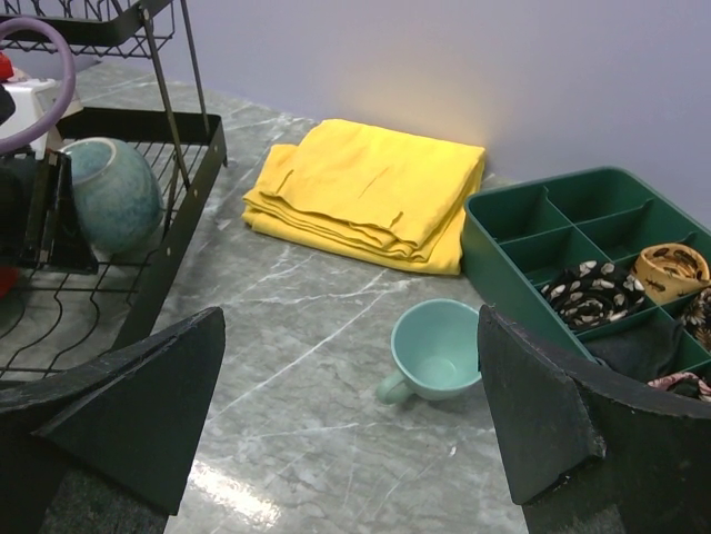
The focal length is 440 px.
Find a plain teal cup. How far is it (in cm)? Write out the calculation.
Pixel: (433, 342)
Endpoints: (425, 302), (429, 400)
Apparent size = sqrt((429 - 425)**2 + (400 - 302)**2) = 98 px
Physical size ~ 8.7 cm
Depth = focal length * physical size / apparent size = 440 * 8.7 / 98 = 39.1 cm
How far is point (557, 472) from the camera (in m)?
0.085
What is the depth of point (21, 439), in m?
0.063
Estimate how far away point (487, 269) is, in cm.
45.2
